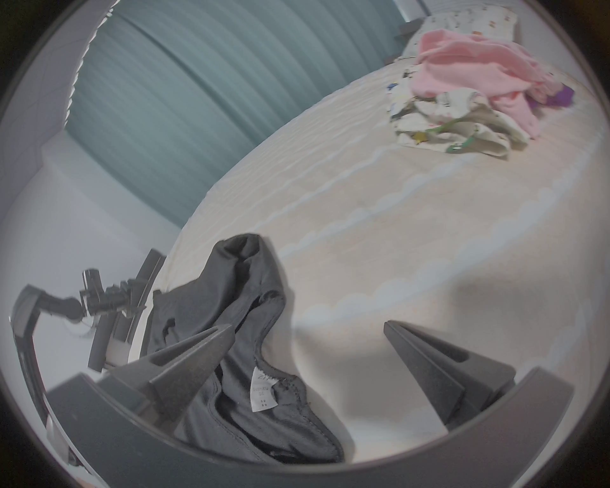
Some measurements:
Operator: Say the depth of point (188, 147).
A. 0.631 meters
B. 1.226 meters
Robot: B. 1.226 meters
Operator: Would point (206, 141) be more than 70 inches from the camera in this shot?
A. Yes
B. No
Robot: B. No
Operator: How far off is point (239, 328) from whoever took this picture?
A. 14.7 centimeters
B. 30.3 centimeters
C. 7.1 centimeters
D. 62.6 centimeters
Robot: A. 14.7 centimeters
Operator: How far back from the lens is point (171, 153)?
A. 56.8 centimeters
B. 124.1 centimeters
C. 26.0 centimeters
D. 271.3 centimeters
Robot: B. 124.1 centimeters
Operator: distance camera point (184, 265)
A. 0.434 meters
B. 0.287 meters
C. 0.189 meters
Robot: A. 0.434 meters
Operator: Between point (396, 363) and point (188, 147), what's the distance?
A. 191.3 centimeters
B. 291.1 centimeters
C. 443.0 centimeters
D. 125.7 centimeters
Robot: A. 191.3 centimeters
